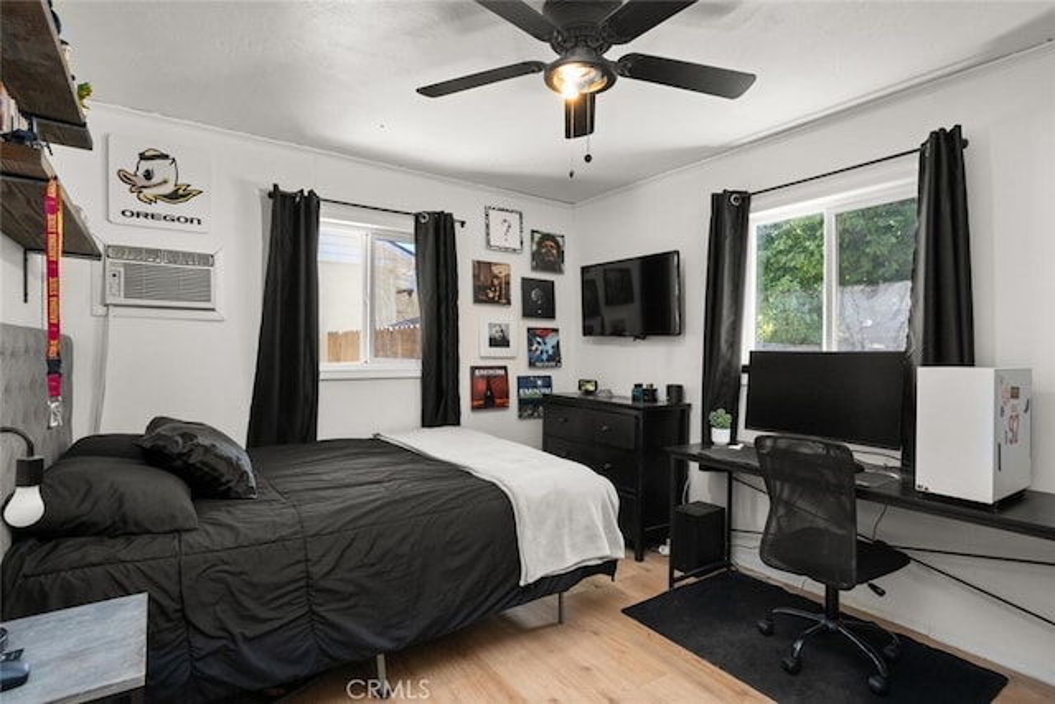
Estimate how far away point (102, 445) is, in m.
2.248
